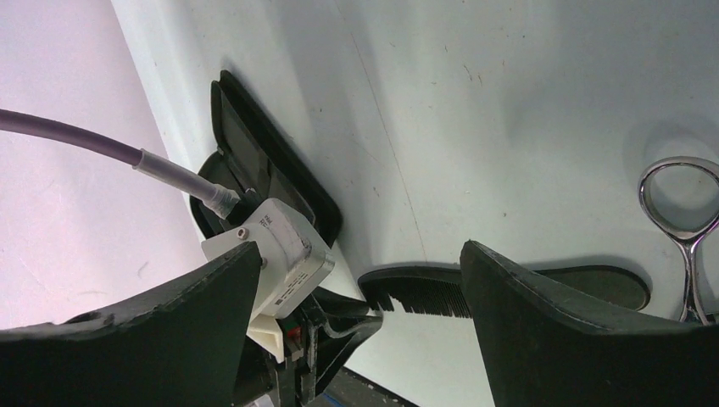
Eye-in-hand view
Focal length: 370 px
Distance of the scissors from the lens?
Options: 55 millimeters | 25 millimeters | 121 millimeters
121 millimeters
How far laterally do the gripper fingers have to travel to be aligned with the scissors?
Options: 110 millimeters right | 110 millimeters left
110 millimeters right
